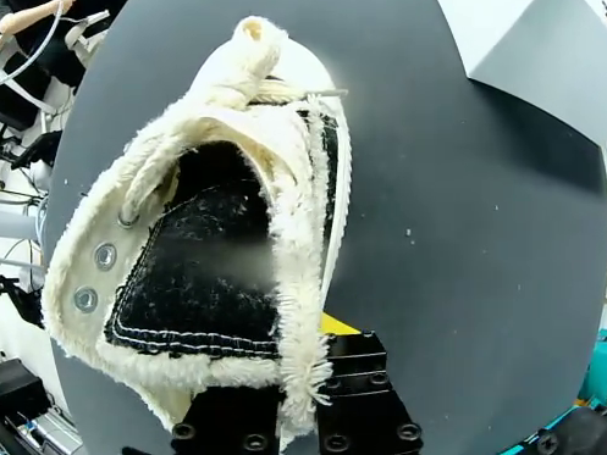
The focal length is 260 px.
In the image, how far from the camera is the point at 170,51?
164 millimetres

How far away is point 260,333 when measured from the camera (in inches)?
2.87

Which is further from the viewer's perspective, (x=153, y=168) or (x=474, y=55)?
(x=474, y=55)

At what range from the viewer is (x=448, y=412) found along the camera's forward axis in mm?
143

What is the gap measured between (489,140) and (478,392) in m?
0.21

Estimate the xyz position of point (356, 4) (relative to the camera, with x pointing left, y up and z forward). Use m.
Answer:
(-0.050, 0.205, 0.167)

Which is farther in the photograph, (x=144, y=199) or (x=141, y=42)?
(x=141, y=42)

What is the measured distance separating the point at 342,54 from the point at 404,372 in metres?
0.23

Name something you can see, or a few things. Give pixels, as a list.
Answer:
- shoe (214,259)

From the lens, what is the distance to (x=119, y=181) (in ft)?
0.23

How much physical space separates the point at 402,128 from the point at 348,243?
0.09 m

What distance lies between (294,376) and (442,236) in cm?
13.3

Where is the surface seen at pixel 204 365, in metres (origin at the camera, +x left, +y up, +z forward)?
(0.029, -0.042, 0.066)

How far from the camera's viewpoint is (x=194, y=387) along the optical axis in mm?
64

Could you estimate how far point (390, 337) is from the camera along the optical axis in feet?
0.49

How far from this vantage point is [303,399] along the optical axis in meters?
0.07

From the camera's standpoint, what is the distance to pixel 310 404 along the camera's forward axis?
2.58 inches
